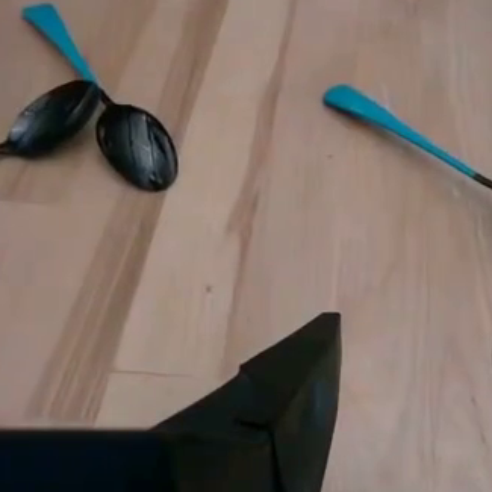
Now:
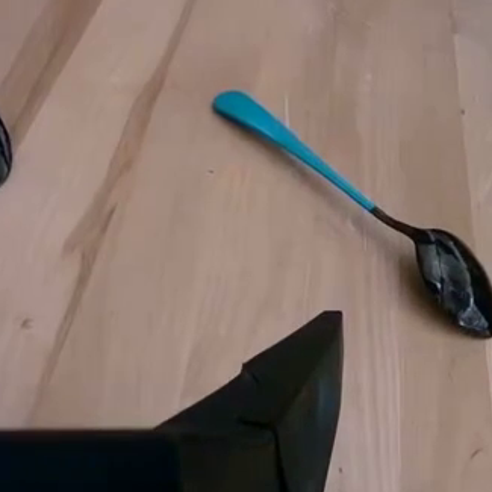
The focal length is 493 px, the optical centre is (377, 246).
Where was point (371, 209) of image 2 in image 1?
[473, 176]
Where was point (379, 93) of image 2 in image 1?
[465, 71]
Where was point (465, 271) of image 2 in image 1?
out of view
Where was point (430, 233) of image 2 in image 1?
out of view
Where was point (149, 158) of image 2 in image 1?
[279, 150]
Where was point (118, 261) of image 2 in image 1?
[269, 236]
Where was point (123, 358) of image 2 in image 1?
[285, 313]
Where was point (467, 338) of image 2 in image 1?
out of view
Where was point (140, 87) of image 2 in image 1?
[262, 92]
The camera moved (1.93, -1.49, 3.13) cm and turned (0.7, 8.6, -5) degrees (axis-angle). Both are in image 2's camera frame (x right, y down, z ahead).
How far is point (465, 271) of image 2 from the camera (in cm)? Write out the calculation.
Same point in image 1: out of view, so can't triangulate
Depth ~ 25.2 cm
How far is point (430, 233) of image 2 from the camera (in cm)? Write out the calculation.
Same point in image 1: out of view, so can't triangulate
Depth ~ 25.2 cm
